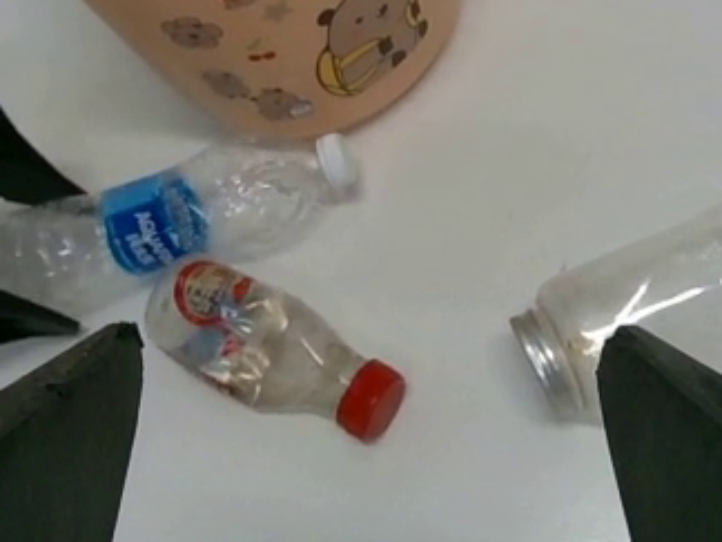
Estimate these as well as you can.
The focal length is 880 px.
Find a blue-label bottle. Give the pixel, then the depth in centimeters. <170, 217>, 52.3 centimetres
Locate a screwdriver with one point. I can't answer that: there isn't a screwdriver in the photo.
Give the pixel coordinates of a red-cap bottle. <259, 346>
